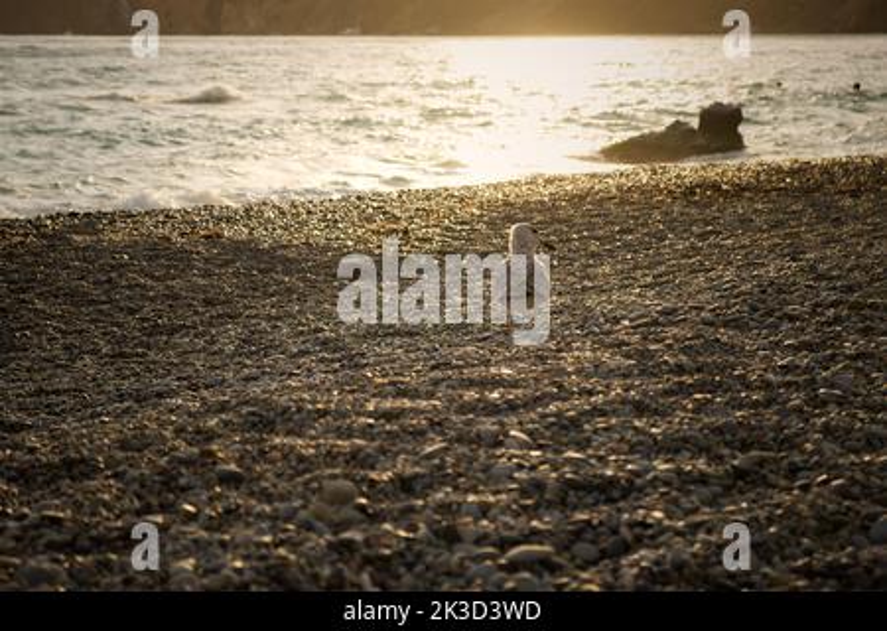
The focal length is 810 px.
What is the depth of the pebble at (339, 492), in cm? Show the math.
Edges: (320, 492), (358, 492)
Real size ~ 20.1 cm
Apparent size = 358 - 320 = 38 px
Depth = focal length * real size / apparent size = 810 * 20.1 / 38 = 428.4 cm
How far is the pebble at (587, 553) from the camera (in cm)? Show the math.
Edges: (571, 552), (599, 552)
Real size ~ 13.5 cm
Apparent size = 599 - 571 = 28 px
Depth = focal length * real size / apparent size = 810 * 13.5 / 28 = 390.5 cm
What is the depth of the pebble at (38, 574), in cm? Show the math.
Edges: (17, 575), (66, 576)
Real size ~ 22.7 cm
Apparent size = sqrt((66 - 17)**2 + (576 - 575)**2) = 49 px
Depth = focal length * real size / apparent size = 810 * 22.7 / 49 = 375.2 cm
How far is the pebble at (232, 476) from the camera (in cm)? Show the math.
Edges: (216, 475), (245, 476)
Real size ~ 16.7 cm
Apparent size = sqrt((245 - 216)**2 + (476 - 475)**2) = 29 px
Depth = focal length * real size / apparent size = 810 * 16.7 / 29 = 466.4 cm
